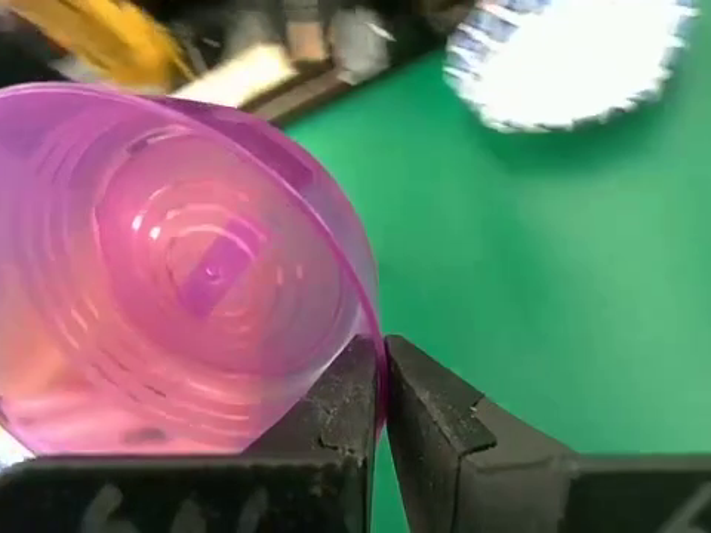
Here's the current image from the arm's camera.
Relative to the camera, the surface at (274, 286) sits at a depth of 14 cm.
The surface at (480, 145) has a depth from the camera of 45 cm.
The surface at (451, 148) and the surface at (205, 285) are 37 cm apart.
